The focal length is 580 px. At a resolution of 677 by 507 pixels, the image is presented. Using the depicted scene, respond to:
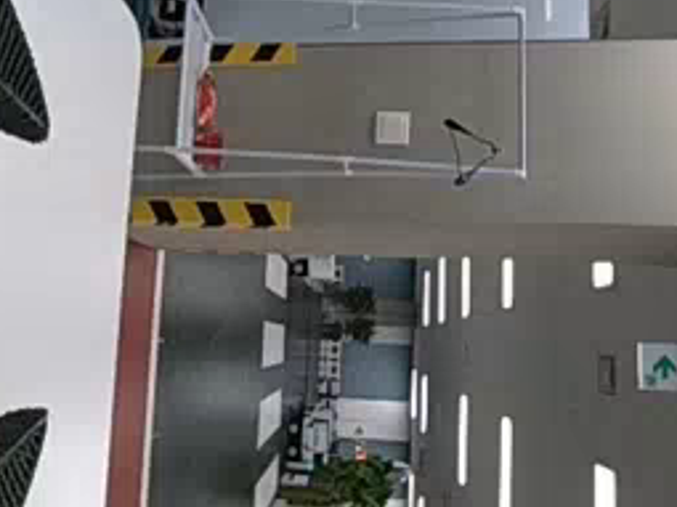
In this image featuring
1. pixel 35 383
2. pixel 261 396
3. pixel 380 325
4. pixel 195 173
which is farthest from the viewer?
pixel 380 325

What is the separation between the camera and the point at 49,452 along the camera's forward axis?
446mm

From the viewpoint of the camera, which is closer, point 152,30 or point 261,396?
point 152,30

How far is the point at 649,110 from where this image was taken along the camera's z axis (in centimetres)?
214.9

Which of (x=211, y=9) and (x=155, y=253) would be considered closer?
(x=211, y=9)

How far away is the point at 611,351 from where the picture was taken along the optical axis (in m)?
3.92

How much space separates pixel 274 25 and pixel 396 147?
2.268ft

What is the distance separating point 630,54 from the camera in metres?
2.19

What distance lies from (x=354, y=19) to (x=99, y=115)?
171.5cm

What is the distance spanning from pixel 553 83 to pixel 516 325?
171.86 inches

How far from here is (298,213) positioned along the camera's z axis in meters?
2.14

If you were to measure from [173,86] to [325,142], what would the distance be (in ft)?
2.11

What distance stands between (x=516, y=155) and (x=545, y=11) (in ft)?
2.28

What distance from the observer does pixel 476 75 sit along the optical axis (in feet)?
7.23

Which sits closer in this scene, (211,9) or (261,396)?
(211,9)

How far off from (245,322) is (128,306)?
119.78 inches

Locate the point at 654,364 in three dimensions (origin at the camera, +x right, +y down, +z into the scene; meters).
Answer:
(1.507, 0.541, 2.933)

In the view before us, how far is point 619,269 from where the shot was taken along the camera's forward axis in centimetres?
386.6

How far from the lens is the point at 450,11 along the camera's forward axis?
2.08 meters

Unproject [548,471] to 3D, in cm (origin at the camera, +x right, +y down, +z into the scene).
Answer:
(175.1, 184.4, 501.0)

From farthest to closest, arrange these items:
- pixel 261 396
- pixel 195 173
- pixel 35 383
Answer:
1. pixel 261 396
2. pixel 195 173
3. pixel 35 383

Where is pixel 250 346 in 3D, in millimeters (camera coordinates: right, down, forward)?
(-940, 984, 6002)

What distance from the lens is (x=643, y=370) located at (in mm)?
2937
